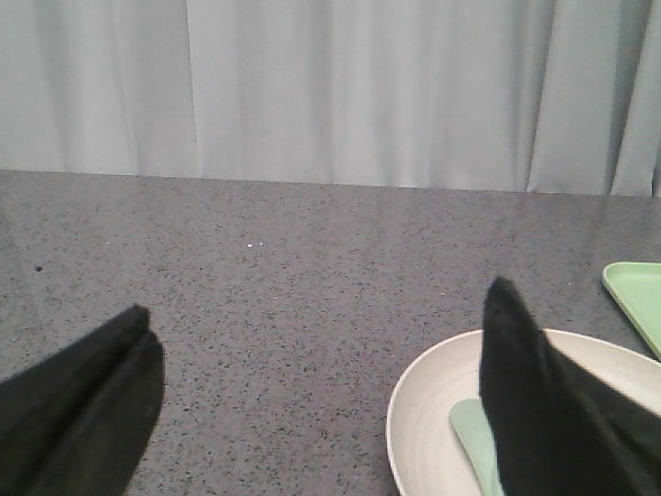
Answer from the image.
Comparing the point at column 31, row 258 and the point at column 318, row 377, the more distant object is the point at column 31, row 258.
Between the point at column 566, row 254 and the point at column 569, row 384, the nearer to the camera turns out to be the point at column 569, row 384.
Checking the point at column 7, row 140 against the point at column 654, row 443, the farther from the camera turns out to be the point at column 7, row 140.
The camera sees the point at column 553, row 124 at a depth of 70 cm.
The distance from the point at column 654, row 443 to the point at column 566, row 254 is 56 cm.
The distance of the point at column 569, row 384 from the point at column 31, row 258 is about 58 cm.
